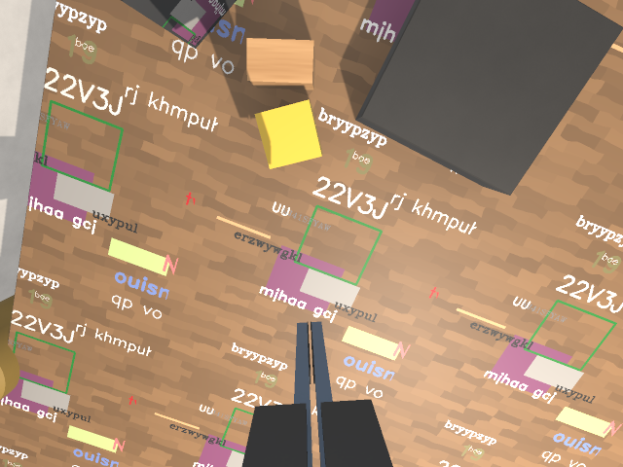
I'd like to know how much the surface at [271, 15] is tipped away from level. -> around 0 deg
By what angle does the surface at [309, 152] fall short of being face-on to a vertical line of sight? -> around 0 deg
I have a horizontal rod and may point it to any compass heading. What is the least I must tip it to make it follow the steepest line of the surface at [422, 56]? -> around 0 deg
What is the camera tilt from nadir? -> around 17 deg
